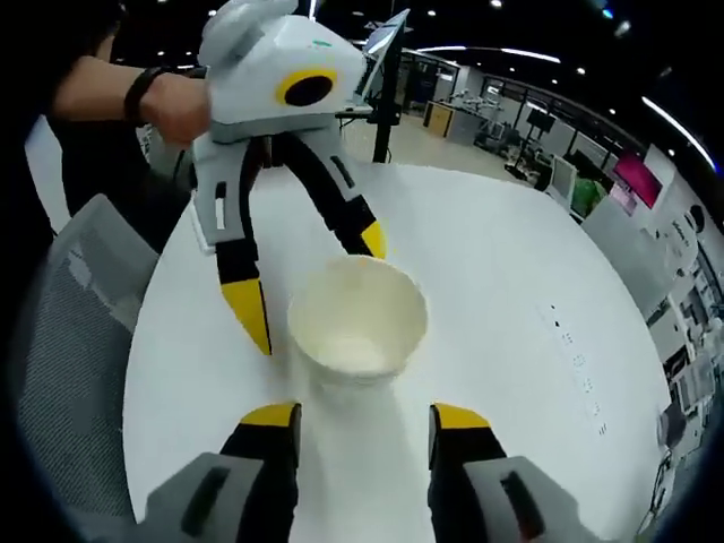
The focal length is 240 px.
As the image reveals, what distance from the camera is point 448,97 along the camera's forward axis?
3612mm

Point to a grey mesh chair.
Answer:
(62, 350)

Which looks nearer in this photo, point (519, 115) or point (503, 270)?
point (503, 270)

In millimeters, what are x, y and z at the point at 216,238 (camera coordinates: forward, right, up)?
(111, -81, 29)

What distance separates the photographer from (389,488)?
147mm

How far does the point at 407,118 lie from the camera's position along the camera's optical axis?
4.623 metres

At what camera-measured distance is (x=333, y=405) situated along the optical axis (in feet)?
0.630

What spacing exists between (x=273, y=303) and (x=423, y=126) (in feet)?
18.171

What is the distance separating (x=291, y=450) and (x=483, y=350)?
23.9 centimetres

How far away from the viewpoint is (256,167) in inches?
5.50

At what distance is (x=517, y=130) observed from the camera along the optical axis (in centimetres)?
329.9

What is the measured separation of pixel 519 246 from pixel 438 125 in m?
4.614

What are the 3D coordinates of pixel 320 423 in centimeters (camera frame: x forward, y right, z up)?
(18.0, -3.6, -11.6)

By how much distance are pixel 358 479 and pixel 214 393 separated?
5.97 inches

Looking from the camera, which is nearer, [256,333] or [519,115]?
[256,333]

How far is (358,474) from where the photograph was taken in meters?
0.154

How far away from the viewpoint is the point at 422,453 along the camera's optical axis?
170mm

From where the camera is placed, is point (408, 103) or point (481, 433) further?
point (408, 103)
